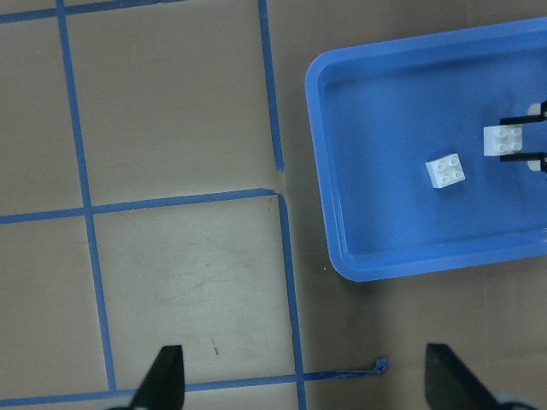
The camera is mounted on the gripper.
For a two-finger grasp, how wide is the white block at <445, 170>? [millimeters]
36 mm.
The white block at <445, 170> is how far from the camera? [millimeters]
458 mm.
